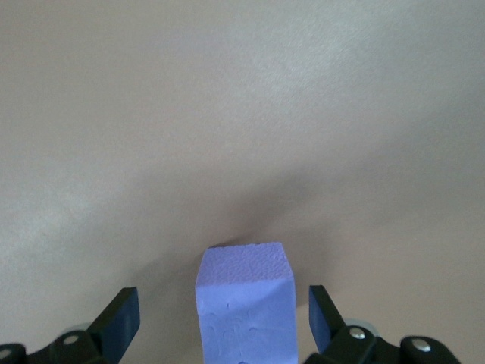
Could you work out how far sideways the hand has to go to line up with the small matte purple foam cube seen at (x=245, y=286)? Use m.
0.011 metres to the right
